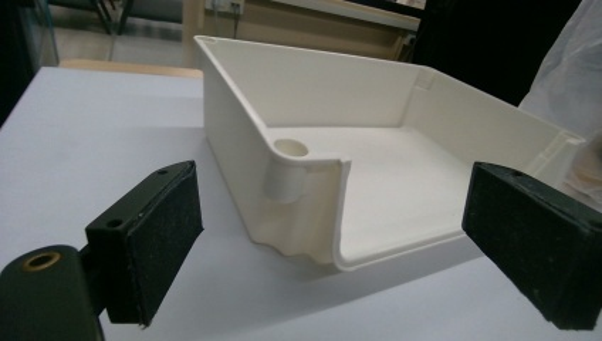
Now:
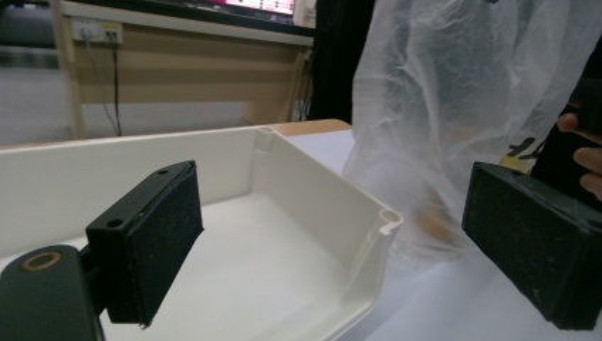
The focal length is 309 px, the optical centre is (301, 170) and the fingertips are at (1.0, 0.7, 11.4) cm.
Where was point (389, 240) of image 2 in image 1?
[577, 150]
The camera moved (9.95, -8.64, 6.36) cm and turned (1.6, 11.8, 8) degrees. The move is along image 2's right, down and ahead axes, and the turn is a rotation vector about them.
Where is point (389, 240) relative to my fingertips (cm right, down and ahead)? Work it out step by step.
In image 1: (577, 150)
Lens distortion: small
Corrected for the turn = (577, 150) rotated by (-1.6, -11.8, -8) degrees = (475, 132)
Disparity in y = 132 - 240 = -108 px
Pixels from centre = 132 - 170 = -38 px
Depth = (focal length * move down - pixels from centre * move ahead) / disparity = (309 * (-8.64) - (-38) * 6.36) / (-108) = (-2669.76 - (-241.68)) / (-108) = -2428.08 / (-108) = 22.5 cm
Right of the camera = (x - centre x) * depth / focal length = (389 - 301) * 22.5 / 309 = 6.4 cm
Down from the camera = (y - centre y) * depth / focal length = (240 - 170) * 22.5 / 309 = 5.1 cm
Offset = (right, down, depth) - fingertips = (6.4, 5.1, 22.5) - (1.0, 0.7, 11.4) = (5.4, 4.4, 11.1) cm
Is that point where the fingertips would close? no
